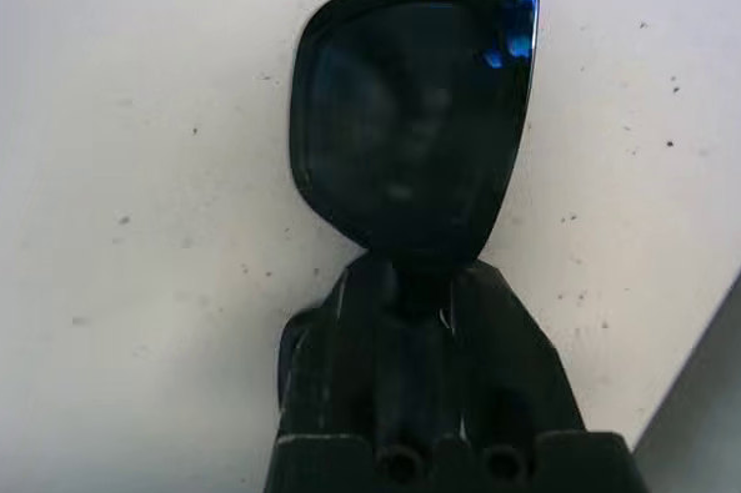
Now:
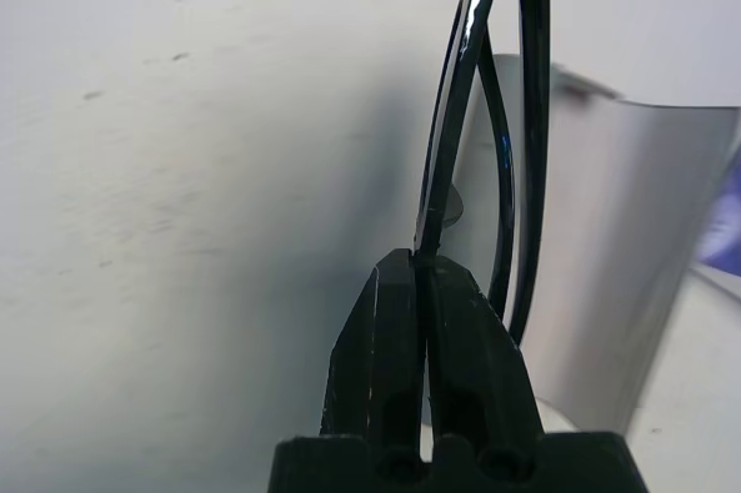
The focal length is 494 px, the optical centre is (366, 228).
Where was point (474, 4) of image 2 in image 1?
moved
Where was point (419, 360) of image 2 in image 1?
on the gripper
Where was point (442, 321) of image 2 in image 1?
on the gripper
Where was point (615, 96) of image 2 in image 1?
out of view
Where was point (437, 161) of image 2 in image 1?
moved
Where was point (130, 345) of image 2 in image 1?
hidden
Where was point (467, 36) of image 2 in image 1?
moved
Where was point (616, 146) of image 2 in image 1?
out of view
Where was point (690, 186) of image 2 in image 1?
out of view
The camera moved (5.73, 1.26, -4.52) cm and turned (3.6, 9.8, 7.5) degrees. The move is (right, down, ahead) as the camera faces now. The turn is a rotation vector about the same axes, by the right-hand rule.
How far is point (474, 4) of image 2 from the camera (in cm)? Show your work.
Same point in image 1: it moved, so can't triangulate
Depth: about 10.7 cm
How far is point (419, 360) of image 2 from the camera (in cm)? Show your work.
Same point in image 1: it moves with the camera, so can't triangulate
Depth: about 8.8 cm
